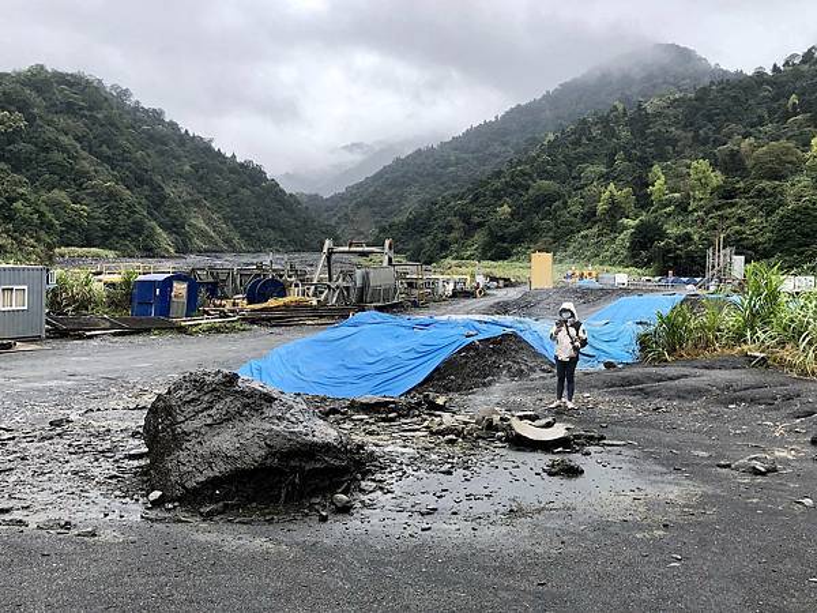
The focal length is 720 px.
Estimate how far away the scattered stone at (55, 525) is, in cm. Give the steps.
Endpoints: (36, 524), (73, 524)
Real span ≈ 29.4 cm
Span in pixels = 73 − 36 = 37 px
Depth = focal length × real span / span in pixels = 720 × 29.4 / 37 = 572.1 cm
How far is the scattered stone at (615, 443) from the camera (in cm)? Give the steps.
Endpoints: (600, 443), (627, 443)
Real span ≈ 33.3 cm
Span in pixels = 627 − 600 = 27 px
Depth = focal length × real span / span in pixels = 720 × 33.3 / 27 = 888.0 cm
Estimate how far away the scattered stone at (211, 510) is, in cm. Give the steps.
Endpoints: (200, 514), (228, 504)
Real span ≈ 25.1 cm
Span in pixels = √((228 − 200)² + (514 − 504)²) = 30 px
Depth = focal length × real span / span in pixels = 720 × 25.1 / 30 = 602.4 cm
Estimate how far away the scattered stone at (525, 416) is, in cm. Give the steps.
Endpoints: (514, 415), (538, 415)
Real span ≈ 31.9 cm
Span in pixels = 538 − 514 = 24 px
Depth = focal length × real span / span in pixels = 720 × 31.9 / 24 = 957.0 cm
